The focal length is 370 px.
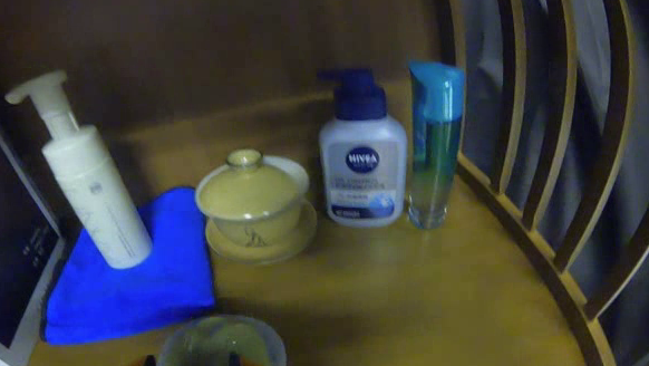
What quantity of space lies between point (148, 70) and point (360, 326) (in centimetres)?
26.2

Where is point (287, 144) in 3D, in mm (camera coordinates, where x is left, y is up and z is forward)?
(32, 39, 320)

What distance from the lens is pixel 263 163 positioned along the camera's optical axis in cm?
25.3

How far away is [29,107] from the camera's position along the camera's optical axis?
0.233 metres

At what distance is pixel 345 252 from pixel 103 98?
0.239 m

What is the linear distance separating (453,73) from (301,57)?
0.421 ft

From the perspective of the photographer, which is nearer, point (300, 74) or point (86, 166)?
point (86, 166)

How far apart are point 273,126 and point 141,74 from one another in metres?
0.121

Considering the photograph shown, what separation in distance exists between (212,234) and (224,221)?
0.144 feet

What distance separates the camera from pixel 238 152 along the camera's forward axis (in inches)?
9.47

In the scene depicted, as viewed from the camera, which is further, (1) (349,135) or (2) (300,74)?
(2) (300,74)

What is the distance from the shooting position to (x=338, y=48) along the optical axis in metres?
0.281

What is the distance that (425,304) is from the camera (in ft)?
0.723

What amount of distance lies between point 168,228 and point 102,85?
14.9 centimetres

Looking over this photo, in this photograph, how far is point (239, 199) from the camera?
0.224 m

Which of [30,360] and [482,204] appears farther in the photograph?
[482,204]

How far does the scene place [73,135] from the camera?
19.0 centimetres

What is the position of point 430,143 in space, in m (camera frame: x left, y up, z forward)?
(-0.071, 0.030, 0.232)

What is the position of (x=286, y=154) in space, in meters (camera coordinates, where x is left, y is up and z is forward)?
(0.034, 0.029, 0.325)

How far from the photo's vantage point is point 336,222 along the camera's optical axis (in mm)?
292

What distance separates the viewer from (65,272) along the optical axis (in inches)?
8.64
